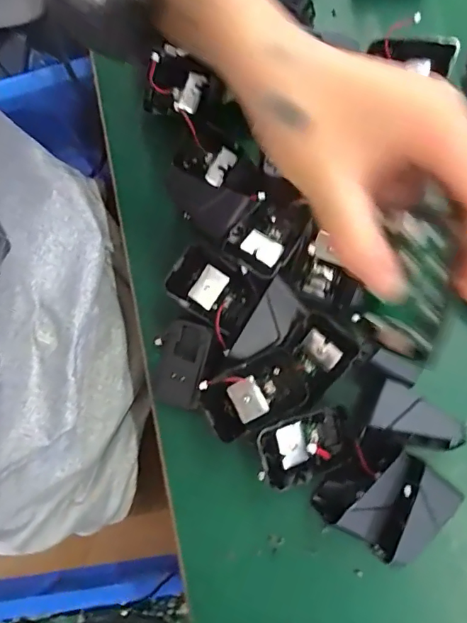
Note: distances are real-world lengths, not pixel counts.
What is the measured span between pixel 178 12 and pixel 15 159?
0.568 ft

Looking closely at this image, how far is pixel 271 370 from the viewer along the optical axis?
332 mm

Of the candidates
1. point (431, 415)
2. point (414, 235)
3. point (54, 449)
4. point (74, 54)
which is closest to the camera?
point (414, 235)

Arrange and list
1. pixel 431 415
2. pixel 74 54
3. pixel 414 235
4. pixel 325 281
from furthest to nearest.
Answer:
pixel 74 54
pixel 325 281
pixel 431 415
pixel 414 235

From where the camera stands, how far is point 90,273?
39.3cm

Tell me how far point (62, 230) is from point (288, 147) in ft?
0.828

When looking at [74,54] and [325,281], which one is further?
[74,54]

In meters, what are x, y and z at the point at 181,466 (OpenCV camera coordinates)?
(-0.040, 0.120, 0.370)

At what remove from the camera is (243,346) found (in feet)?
1.080

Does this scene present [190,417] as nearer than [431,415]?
No

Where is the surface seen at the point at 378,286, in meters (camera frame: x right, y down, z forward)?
(0.063, -0.011, 0.203)

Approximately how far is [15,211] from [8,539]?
0.316 m

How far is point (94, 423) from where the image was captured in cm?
41.9

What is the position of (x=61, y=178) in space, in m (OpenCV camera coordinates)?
(-0.134, -0.104, 0.387)

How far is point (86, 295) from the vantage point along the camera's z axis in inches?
15.13

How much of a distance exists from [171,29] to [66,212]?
0.187m

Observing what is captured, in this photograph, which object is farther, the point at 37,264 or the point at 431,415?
the point at 37,264

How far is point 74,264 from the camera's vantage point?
1.294ft

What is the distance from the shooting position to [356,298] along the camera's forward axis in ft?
1.012

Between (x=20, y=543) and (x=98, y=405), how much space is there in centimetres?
16.7

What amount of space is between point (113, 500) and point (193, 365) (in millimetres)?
196

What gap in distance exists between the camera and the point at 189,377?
33.7cm

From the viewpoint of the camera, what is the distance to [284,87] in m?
0.192
